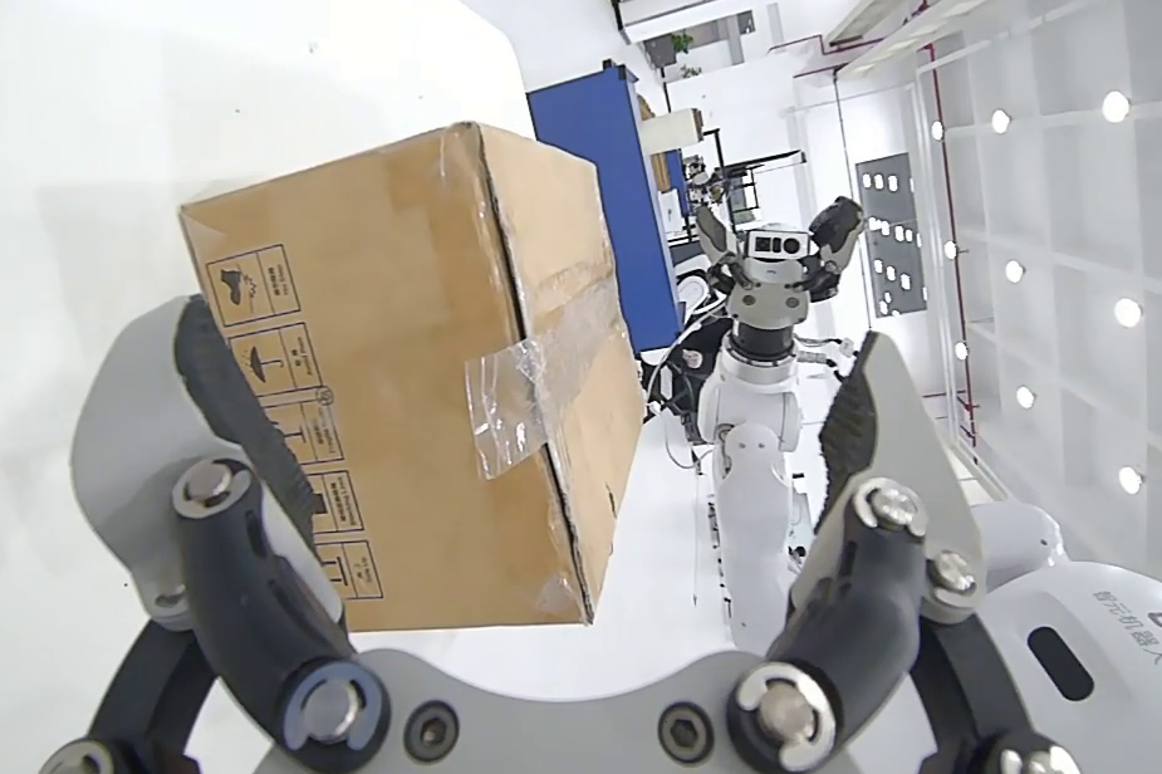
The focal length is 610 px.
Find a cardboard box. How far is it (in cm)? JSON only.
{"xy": [416, 307], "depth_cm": 27.9}
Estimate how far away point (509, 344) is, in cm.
27.8
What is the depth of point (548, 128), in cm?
133.3
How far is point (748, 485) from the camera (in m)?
0.636
